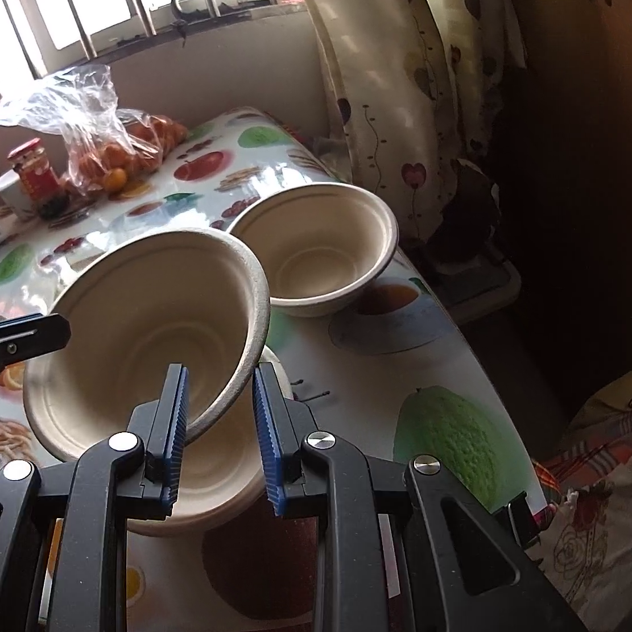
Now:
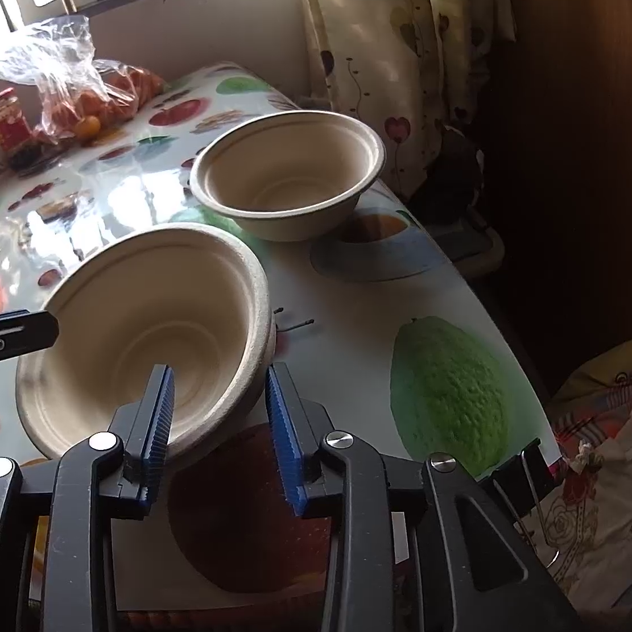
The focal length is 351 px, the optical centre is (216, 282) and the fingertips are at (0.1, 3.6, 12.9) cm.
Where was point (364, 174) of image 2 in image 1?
[379, 253]
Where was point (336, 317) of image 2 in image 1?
[349, 389]
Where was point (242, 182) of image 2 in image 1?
[269, 251]
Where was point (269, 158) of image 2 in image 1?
[293, 229]
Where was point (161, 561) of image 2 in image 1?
[194, 594]
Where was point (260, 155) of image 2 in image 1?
[285, 225]
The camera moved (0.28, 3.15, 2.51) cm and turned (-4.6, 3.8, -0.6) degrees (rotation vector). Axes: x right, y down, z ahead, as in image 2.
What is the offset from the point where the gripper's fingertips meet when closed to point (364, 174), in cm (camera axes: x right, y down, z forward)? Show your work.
Same point in image 1: (379, 253)
Lens distortion: too large to triangulate
Depth ≈ 20.8 cm
Right of the camera ≈ 9.7 cm
Down from the camera ≈ -7.1 cm
Offset = (right, down, depth) − fingertips = (9.7, -7.1, 20.8) − (0.1, 3.6, 12.9) = (9.6, -10.7, 7.9) cm
Between the fingers? no
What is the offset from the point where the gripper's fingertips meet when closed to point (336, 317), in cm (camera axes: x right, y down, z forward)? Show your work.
Same point in image 1: (349, 389)
Lens distortion: too large to triangulate
Depth ≈ 18.4 cm
Right of the camera ≈ 6.6 cm
Down from the camera ≈ 1.9 cm
Offset = (right, down, depth) − fingertips = (6.6, 1.9, 18.4) − (0.1, 3.6, 12.9) = (6.5, -1.7, 5.5) cm
Between the fingers? no
